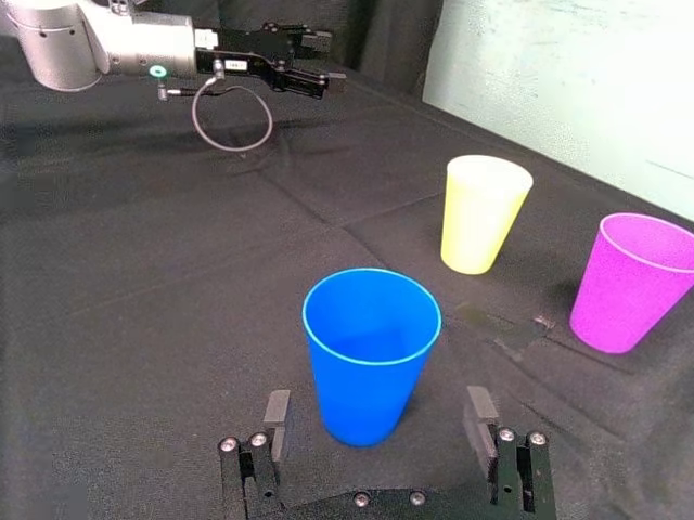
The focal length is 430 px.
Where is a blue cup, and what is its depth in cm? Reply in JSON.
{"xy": [371, 353], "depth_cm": 25.1}
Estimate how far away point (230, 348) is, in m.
0.279
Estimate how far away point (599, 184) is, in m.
0.502
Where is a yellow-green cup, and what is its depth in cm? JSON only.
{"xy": [485, 210], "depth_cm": 30.7}
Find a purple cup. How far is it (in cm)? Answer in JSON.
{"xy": [637, 280], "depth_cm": 25.1}
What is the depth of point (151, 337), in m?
0.282
